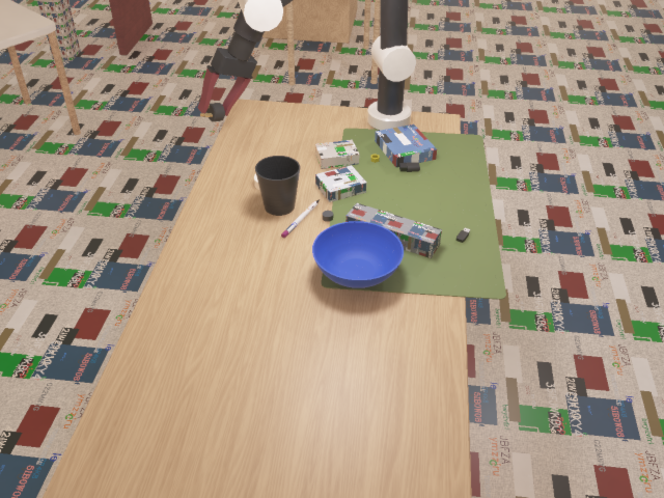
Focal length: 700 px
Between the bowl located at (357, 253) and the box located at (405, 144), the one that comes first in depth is the bowl.
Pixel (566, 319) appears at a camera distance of 2.1 m.
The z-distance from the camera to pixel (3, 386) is 1.9 m.
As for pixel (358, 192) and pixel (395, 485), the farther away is pixel (358, 192).
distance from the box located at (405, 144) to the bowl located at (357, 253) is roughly 0.4 m
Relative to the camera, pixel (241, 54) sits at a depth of 1.5 m.
